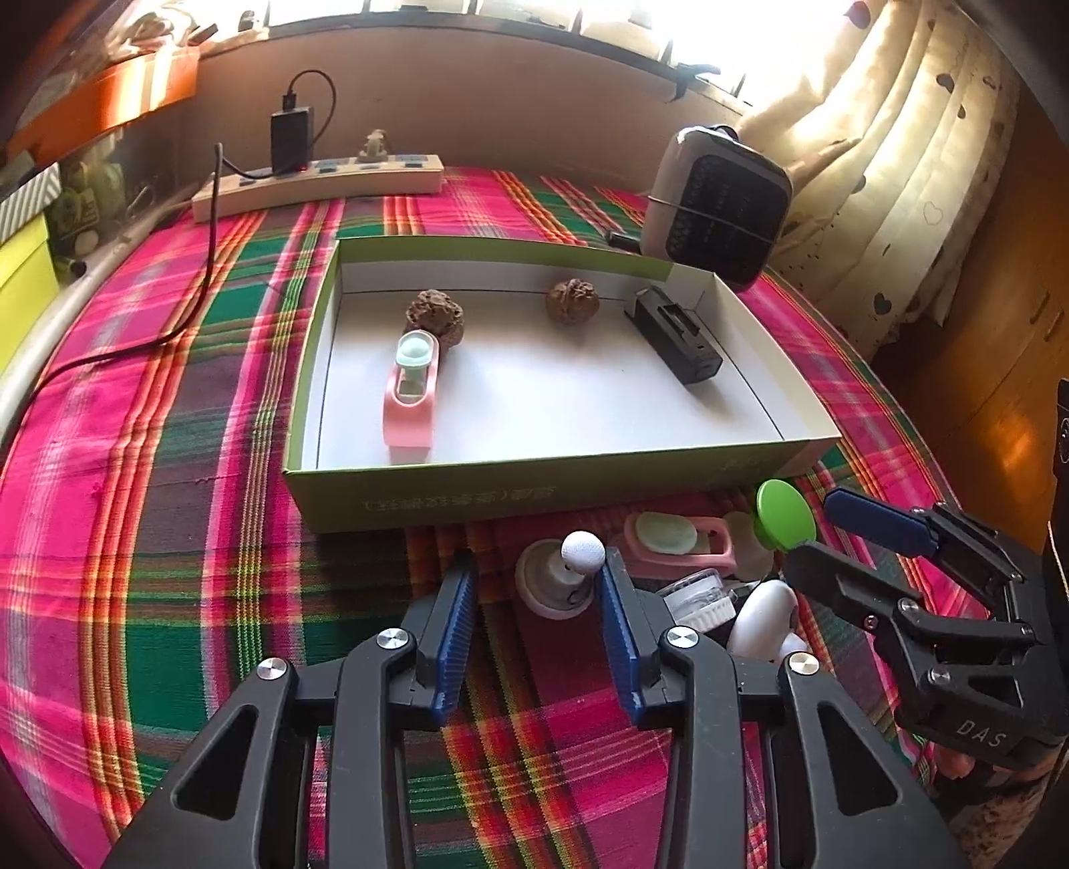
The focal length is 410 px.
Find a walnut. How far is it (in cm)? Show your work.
Position in the image: (573, 300)
Edge pixels: (546, 310), (597, 295)
Apparent size = √((597 − 546)² + (310 − 295)²) = 53 px
True size ≈ 2.8 cm
Distance from the camera = focal length × true size / apparent size = 410 × 2.8 / 53 = 21.7 cm
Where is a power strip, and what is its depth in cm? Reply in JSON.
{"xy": [402, 173], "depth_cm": 29.9}
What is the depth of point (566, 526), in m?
0.145
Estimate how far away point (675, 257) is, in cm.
28.5
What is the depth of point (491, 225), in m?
0.292
